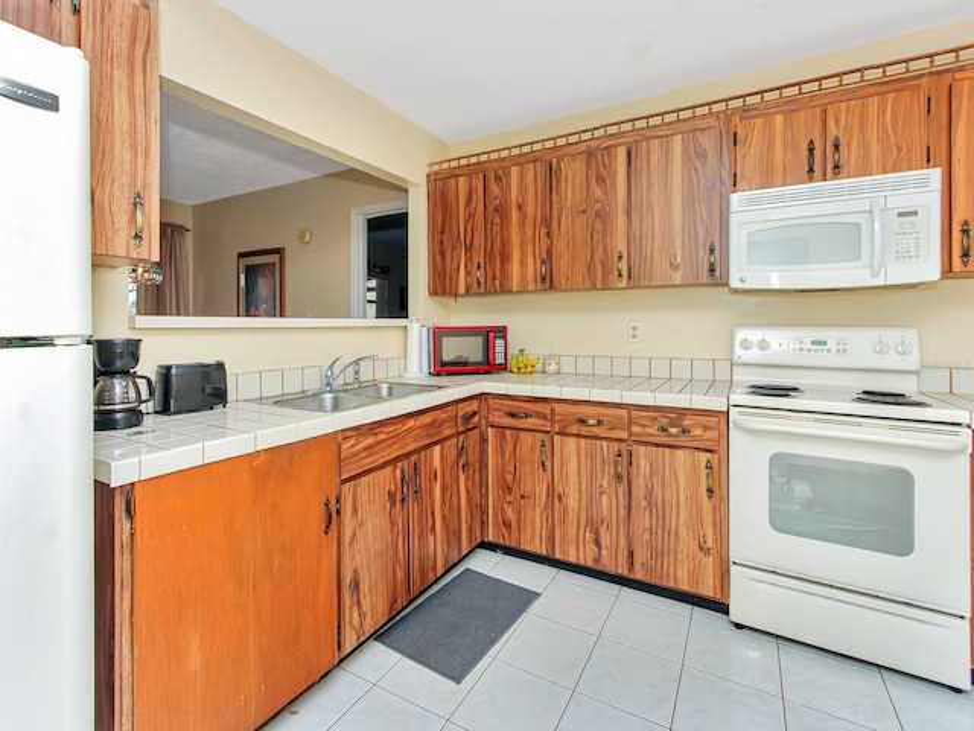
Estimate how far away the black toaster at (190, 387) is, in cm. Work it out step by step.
Edges: (154, 387), (227, 387)
True size ≈ 25.0 cm
Size in pixels = 227 - 154 = 73 px
Focal length ≈ 480 px
Depth = focal length * true size / size in pixels = 480 * 25.0 / 73 = 164.4 cm
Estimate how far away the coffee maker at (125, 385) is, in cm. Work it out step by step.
Edges: (122, 337), (123, 429)
True size ≈ 27.0 cm
Size in pixels = sqrt((123 - 122)^2 + (429 - 337)^2) = 92 px
Depth = focal length * true size / size in pixels = 480 * 27.0 / 92 = 140.9 cm
